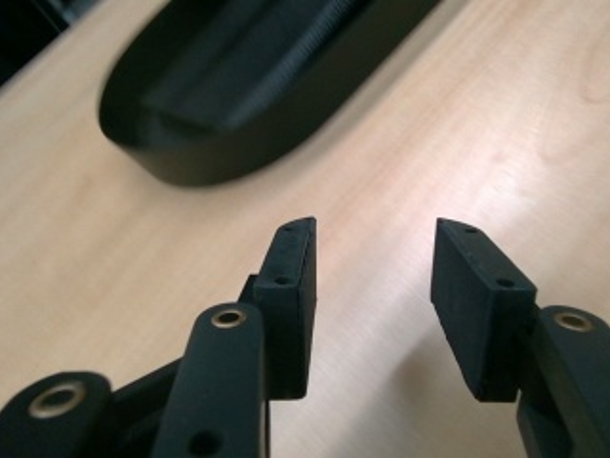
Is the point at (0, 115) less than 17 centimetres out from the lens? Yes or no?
no
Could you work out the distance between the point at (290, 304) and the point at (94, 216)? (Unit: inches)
roughly 8.1 inches
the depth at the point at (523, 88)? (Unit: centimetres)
roughly 15.8 centimetres
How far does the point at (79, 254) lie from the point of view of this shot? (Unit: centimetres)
roughly 23.1 centimetres
